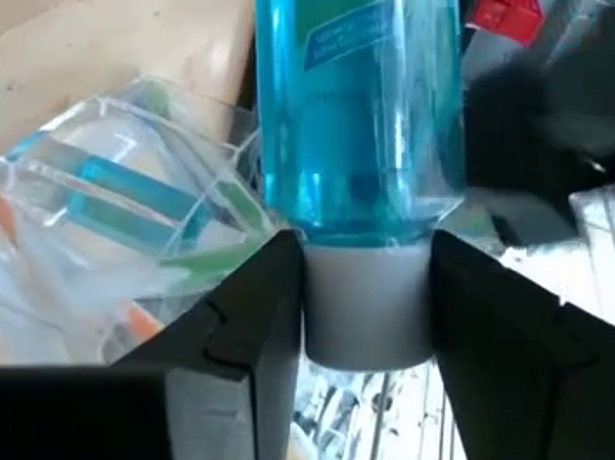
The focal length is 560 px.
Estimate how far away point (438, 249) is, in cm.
9.5
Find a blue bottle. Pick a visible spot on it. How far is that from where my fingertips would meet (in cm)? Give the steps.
Where the fingertips would meet: pixel (361, 252), depth ≈ 10.9 cm
Blue bottle: pixel (360, 89), depth ≈ 9.2 cm
Forward = object depth − fingertip depth = 9.2 − 10.9 = -1.7 cm
Right of the fingertips ≈ -0.2 cm
Down from the fingertips ≈ -2.9 cm
Distance = √(forward² + right² + down²) = √((-1.7)² + (-0.2)² + (-2.9)²) = 3.4 cm
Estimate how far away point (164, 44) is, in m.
0.35
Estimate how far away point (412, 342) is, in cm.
9.4
